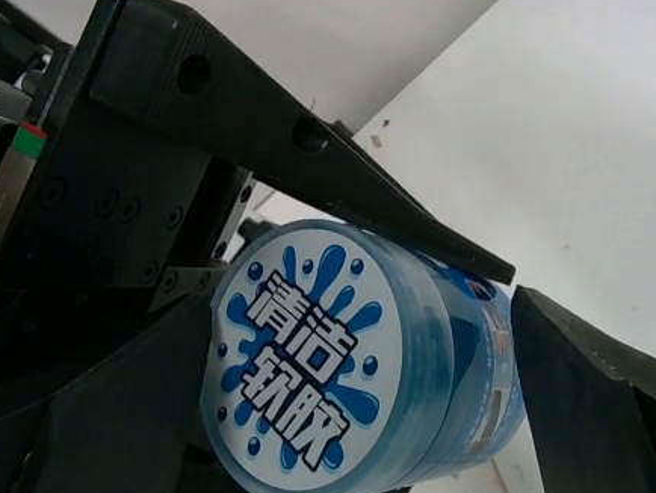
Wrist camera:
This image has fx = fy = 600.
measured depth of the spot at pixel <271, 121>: 4.9 inches
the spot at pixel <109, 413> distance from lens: 4.0 inches
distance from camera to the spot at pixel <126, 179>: 4.8 inches
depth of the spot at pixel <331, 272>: 5.2 inches
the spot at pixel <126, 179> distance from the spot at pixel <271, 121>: 1.2 inches
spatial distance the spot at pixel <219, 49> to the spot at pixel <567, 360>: 3.3 inches
